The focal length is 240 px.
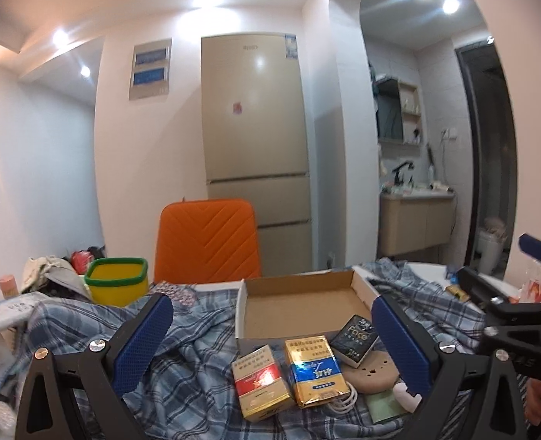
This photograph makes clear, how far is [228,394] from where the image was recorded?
0.221 meters

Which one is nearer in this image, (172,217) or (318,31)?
(172,217)

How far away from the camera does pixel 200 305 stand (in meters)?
0.433

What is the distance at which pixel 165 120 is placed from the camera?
4.678ft

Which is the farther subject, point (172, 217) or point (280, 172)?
point (280, 172)

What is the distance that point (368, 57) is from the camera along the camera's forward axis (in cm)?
158.1

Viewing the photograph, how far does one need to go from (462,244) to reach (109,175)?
9.399 ft

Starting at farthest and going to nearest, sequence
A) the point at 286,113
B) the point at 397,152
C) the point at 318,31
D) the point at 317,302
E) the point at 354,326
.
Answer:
the point at 397,152, the point at 318,31, the point at 286,113, the point at 317,302, the point at 354,326

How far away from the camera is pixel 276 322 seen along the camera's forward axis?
0.377 m

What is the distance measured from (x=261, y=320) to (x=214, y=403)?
19.3 centimetres

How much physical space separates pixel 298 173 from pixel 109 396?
3.832ft

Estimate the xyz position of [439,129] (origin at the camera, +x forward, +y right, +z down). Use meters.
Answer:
(1.641, 1.539, -0.837)

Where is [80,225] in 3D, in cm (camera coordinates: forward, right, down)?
(244.1, -257.2, 4.9)

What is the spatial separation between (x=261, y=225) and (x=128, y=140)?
1154 millimetres

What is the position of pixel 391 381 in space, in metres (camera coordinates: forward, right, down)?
(0.196, 0.138, 0.182)

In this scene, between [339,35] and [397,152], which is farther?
[397,152]

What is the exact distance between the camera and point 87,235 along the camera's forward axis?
2563 millimetres

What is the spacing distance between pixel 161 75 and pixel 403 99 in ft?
6.496

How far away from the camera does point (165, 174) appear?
4.911 feet

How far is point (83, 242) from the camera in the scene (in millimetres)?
2479

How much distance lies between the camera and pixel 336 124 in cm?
130.9

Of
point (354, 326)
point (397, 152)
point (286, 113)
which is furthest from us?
point (397, 152)

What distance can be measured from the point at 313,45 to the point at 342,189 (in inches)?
43.69
